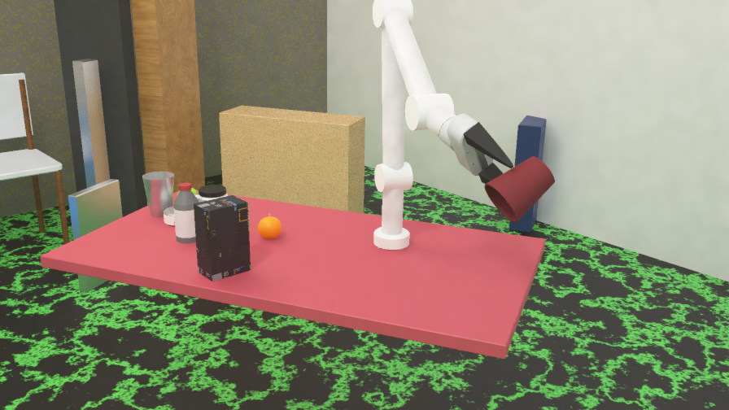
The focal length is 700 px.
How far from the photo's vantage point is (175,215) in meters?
1.746

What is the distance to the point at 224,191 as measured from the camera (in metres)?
1.787

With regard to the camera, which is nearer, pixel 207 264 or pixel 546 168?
pixel 546 168

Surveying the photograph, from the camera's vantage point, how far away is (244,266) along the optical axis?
159.3 centimetres

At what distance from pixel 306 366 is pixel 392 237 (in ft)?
3.310

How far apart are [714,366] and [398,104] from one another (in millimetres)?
1753

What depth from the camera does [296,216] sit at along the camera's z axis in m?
1.959

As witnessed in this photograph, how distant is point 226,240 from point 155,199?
46.4cm

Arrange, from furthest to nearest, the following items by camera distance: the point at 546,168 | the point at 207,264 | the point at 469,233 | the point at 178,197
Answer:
the point at 469,233 → the point at 178,197 → the point at 207,264 → the point at 546,168

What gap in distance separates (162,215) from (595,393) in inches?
61.65

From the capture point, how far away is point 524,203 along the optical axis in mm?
1148

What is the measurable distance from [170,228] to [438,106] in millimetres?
877

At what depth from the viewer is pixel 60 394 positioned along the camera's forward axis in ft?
7.750

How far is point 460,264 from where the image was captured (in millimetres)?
1659

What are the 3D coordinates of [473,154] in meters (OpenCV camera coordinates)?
(0.195, -0.091, 1.259)

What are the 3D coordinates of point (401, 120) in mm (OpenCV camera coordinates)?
(88, -200, 1667)

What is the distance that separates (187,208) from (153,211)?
24.9 centimetres

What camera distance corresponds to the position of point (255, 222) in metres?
1.910

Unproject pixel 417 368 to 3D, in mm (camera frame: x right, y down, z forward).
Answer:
(194, 596, 2548)

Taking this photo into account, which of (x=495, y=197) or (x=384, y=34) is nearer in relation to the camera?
(x=495, y=197)

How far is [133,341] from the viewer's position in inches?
106.37

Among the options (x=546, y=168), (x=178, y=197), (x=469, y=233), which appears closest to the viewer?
(x=546, y=168)

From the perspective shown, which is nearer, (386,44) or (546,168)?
(546,168)
